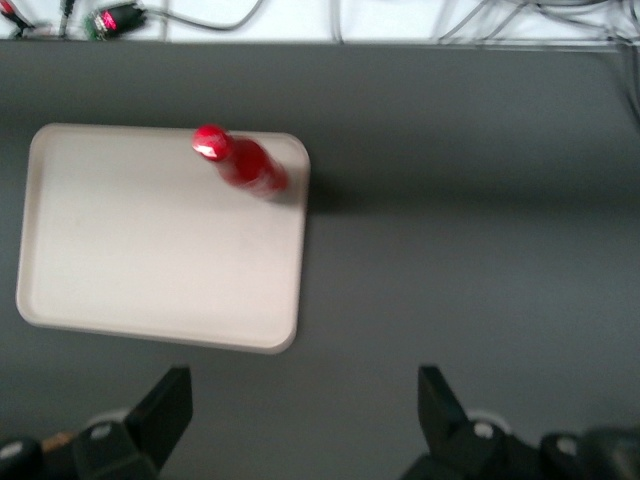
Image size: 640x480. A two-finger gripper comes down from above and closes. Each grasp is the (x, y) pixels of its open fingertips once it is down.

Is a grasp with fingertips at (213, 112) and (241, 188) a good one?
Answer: Yes

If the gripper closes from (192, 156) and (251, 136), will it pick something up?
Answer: Yes

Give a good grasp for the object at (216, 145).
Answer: [[211, 179], [247, 134]]

